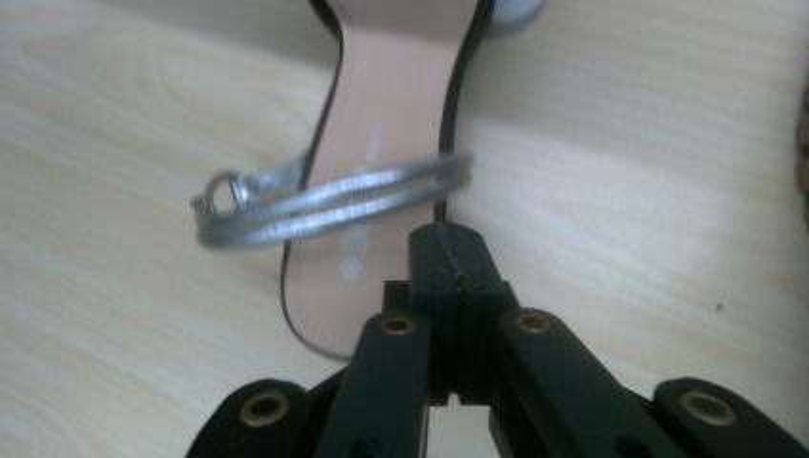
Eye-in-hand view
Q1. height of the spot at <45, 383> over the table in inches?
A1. 0.0 inches

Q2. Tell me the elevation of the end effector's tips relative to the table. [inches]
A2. 3.0 inches

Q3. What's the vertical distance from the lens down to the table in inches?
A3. 7.4 inches

